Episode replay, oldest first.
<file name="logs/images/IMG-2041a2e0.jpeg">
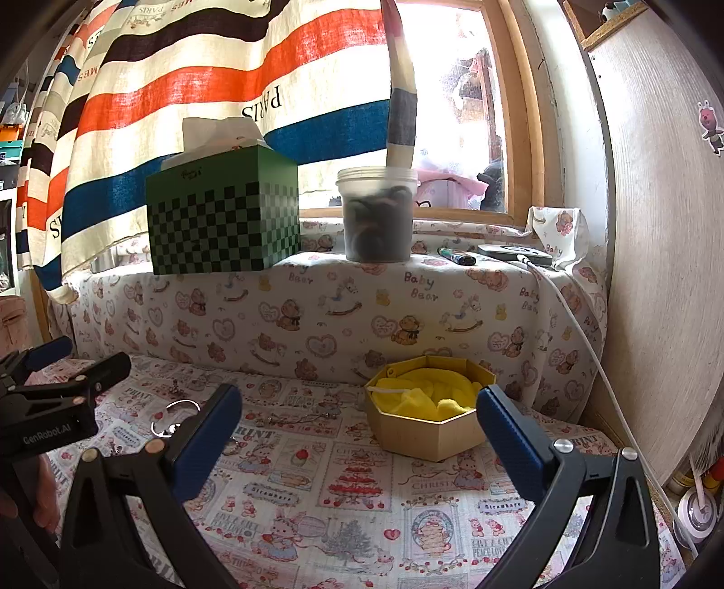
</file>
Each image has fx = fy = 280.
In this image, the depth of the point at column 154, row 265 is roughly 11in.
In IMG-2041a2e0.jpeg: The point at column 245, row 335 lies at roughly 13in from the camera.
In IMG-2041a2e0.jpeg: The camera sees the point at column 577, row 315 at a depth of 10in.
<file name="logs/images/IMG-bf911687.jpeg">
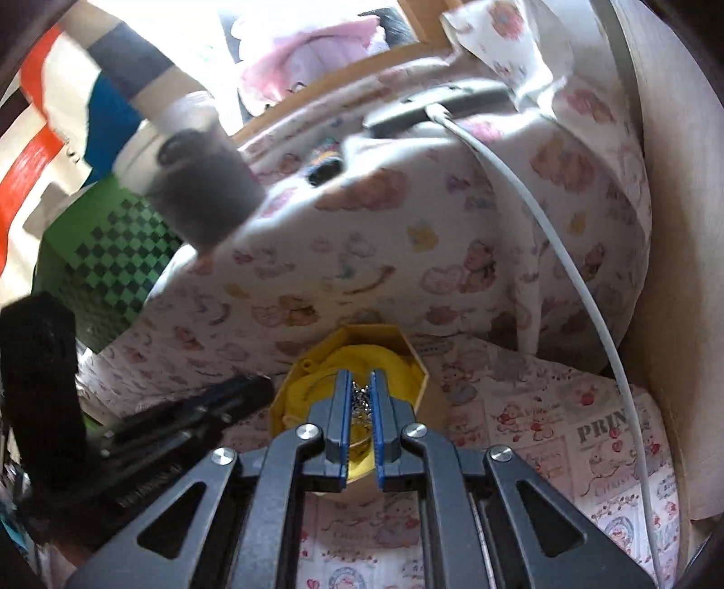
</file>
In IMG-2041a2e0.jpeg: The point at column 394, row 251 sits 12in from the camera.
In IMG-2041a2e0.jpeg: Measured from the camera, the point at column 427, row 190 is 17in away.
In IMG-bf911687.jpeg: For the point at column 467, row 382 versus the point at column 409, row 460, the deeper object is the point at column 467, row 382.
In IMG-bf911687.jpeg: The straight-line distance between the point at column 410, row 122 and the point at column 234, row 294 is 6in.
